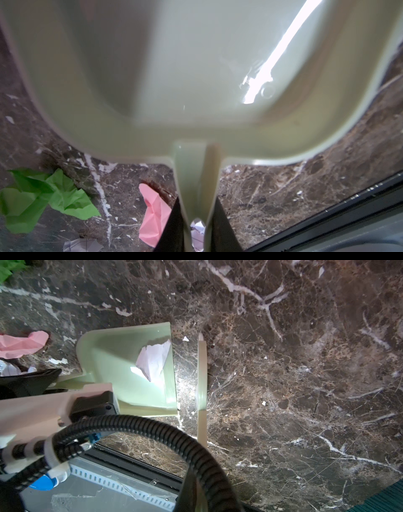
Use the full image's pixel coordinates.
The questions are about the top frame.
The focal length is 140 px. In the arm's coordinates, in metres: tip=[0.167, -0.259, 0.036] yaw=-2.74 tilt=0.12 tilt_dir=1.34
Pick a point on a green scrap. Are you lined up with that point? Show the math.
Green scrap: pixel (43, 203)
Spot straight below the gripper: (198, 168)
Gap right in the picture ≈ -0.130 m
Gap up in the picture ≈ -0.025 m
Picture right, in the arm's axes = (cos(yaw), sin(yaw)) = (cos(-2.74), sin(-2.74)) = (-0.920, -0.391)
Picture up, in the arm's axes = (-sin(yaw), cos(yaw)) = (0.391, -0.920)
Move = gap right × picture right + gap up × picture up = -0.130 × (-0.920, -0.391) + (-0.025) × (0.391, -0.920) = (0.110, 0.074) m
New position = tip + move = (0.167, -0.259) + (0.110, 0.074) = (0.277, -0.185) m
Length of the move = √(0.110² + 0.074²) = 0.133 m
Lined up (within 0.02 m)? 0.133 ≥ 0.02, so no
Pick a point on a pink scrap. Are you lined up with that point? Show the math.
Pink scrap: pixel (154, 216)
Spot straight below the gripper: (198, 168)
Gap right in the picture ≈ -0.042 m
Gap up in the picture ≈ -0.051 m
Picture right, in the arm's axes = (cos(yaw), sin(yaw)) = (cos(-2.74), sin(-2.74)) = (-0.920, -0.391)
Picture up, in the arm's axes = (-sin(yaw), cos(yaw)) = (0.391, -0.920)
Move = gap right × picture right + gap up × picture up = -0.042 × (-0.920, -0.391) + (-0.051) × (0.391, -0.920) = (0.019, 0.063) m
New position = tip + move = (0.167, -0.259) + (0.019, 0.063) = (0.186, -0.196) m
Length of the move = √(0.019² + 0.063²) = 0.066 m
Lined up (within 0.02 m)? 0.066 ≥ 0.02, so no
